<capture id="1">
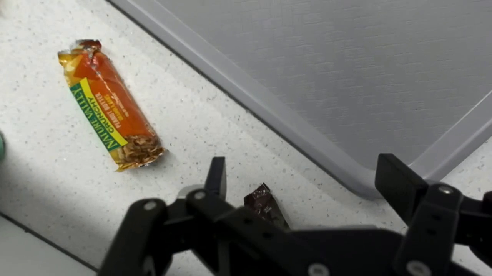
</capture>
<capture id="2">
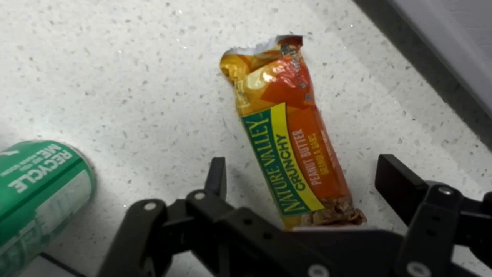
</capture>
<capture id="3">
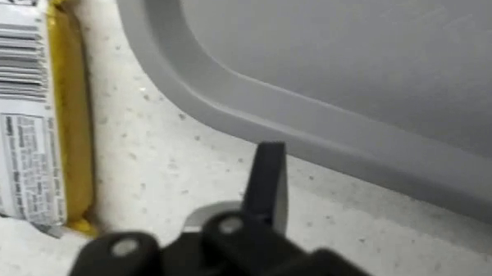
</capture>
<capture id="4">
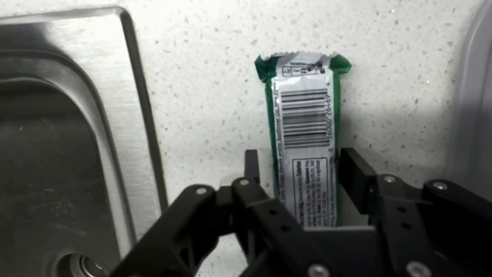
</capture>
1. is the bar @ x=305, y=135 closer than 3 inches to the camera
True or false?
false
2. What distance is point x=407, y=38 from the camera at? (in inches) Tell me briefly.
Roughly 6.2 inches.
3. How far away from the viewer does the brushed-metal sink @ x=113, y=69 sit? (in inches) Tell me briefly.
Roughly 7.3 inches.
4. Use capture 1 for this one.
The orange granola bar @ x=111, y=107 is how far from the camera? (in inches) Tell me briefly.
About 9.7 inches from the camera.
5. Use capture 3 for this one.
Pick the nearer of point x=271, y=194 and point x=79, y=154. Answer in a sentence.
Point x=271, y=194 sits closer.
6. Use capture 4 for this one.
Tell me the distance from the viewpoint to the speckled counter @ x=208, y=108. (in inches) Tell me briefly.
Maybe 7.3 inches.
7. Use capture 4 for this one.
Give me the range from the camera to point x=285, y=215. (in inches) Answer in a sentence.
Its depth is about 3.7 inches.
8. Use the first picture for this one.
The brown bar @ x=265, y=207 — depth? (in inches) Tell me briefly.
About 10.3 inches from the camera.
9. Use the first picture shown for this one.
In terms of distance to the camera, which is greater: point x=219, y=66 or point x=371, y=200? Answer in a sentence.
It's point x=371, y=200.
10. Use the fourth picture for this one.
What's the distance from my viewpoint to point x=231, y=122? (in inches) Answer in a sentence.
I'd estimate 7.3 inches.
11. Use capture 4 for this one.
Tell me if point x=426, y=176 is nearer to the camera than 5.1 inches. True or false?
false
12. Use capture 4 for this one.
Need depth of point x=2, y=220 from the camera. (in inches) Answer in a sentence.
It's about 15.7 inches away.
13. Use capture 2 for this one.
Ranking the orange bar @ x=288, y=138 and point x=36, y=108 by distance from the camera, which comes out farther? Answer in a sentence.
Point x=36, y=108 lies farther out.
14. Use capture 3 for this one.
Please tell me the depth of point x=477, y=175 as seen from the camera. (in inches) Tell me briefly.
About 9.2 inches.
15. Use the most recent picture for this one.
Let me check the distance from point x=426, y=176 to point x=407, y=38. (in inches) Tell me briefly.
roughly 3.3 inches
